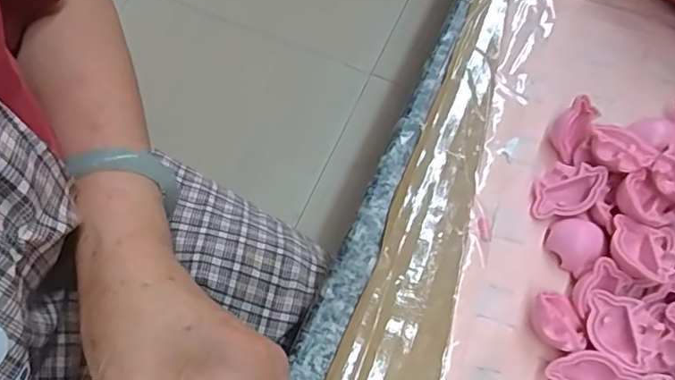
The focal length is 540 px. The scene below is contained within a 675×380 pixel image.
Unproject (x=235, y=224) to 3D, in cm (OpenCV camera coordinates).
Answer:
(-7.4, 2.5, 38.6)

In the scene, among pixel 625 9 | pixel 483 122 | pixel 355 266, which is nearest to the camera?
pixel 355 266

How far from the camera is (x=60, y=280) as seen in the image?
0.25 m

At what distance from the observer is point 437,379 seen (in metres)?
0.27

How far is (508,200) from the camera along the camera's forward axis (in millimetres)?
320

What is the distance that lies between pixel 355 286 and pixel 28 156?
6.85 inches

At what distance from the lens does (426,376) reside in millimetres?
272

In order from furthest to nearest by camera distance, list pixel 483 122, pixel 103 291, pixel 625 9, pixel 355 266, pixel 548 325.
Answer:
pixel 625 9 → pixel 483 122 → pixel 355 266 → pixel 548 325 → pixel 103 291

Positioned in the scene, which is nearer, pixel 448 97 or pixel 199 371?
pixel 199 371

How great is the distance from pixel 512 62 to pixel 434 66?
0.05 metres

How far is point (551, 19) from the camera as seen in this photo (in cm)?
38.2

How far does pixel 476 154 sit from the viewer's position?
330 mm

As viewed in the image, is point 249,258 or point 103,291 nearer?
point 103,291

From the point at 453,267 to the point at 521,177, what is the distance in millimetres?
71

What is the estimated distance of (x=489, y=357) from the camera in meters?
0.28

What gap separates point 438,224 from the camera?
30.6 centimetres

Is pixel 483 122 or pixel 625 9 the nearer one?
pixel 483 122

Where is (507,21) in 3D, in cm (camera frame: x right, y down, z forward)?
(10.7, -10.9, 37.8)

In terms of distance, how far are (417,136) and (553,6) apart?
0.13 metres

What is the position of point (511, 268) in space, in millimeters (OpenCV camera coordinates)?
(90, 42, 301)

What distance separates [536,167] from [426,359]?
5.20 inches

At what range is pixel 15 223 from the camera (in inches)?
7.34

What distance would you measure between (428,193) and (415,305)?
0.07 metres
